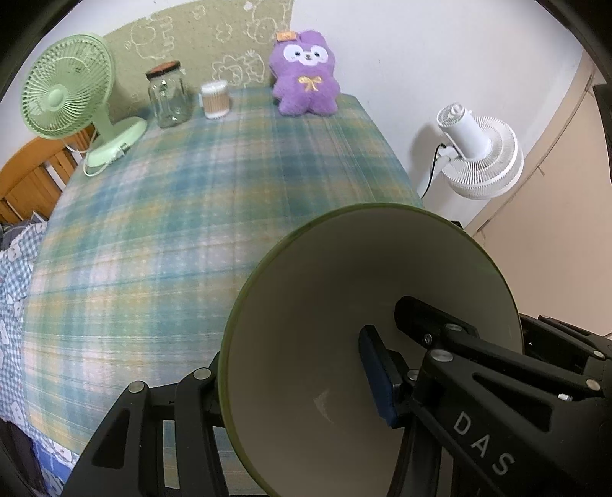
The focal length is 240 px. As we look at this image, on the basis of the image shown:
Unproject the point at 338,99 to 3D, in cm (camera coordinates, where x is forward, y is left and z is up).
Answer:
(45.6, -7.2, 39.8)

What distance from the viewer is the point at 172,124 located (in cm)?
36.0

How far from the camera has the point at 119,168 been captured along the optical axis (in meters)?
0.31

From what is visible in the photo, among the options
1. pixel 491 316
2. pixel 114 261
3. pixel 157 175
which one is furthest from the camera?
pixel 157 175

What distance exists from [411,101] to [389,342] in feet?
2.29

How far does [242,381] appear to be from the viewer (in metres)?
0.07

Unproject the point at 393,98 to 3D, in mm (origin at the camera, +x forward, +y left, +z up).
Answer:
(506, -237, 472)

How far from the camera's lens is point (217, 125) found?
1.207 feet

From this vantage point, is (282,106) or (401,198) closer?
(401,198)

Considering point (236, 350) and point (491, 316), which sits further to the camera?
point (491, 316)

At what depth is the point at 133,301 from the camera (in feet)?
0.70

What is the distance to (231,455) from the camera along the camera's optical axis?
0.522 ft

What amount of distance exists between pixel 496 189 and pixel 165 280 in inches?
28.09

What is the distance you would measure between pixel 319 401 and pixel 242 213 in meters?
0.24

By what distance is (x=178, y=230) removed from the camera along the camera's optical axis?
25.9 centimetres

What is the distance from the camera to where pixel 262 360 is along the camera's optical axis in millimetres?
81

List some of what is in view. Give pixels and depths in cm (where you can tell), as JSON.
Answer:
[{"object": "green desk fan", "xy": [64, 88]}, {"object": "cotton-swab tub", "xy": [215, 99], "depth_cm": 34.4}, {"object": "glass jar", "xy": [168, 97]}, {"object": "purple plush toy", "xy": [306, 77], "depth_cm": 33.9}, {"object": "wide cream bowl", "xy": [325, 298], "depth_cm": 10.8}]

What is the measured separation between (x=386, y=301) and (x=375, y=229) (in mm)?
45
